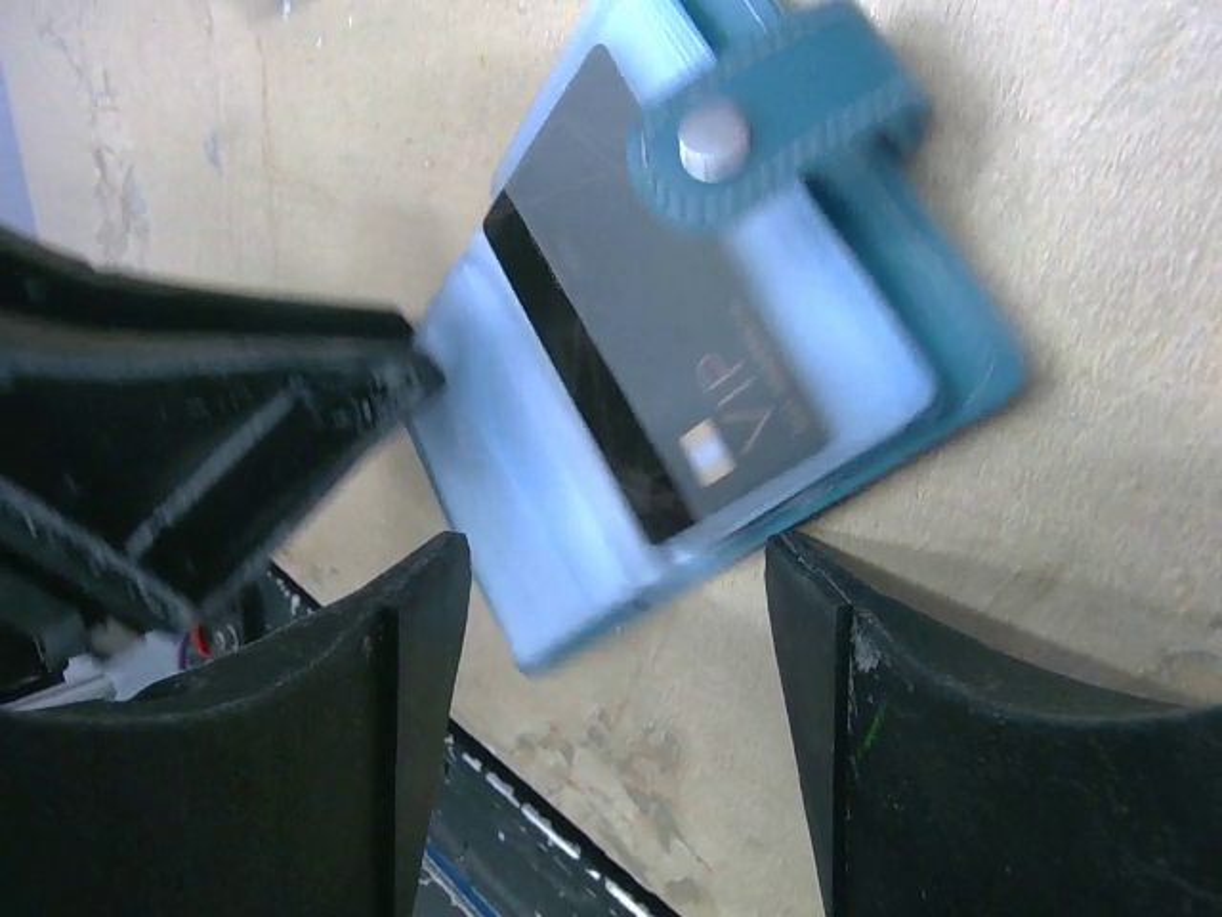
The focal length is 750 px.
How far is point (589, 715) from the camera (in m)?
0.21
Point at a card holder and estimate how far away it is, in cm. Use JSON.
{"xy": [684, 358], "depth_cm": 14.0}
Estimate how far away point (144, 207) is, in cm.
36.3
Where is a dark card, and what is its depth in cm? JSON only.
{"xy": [694, 405], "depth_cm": 14.1}
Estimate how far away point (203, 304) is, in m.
0.19
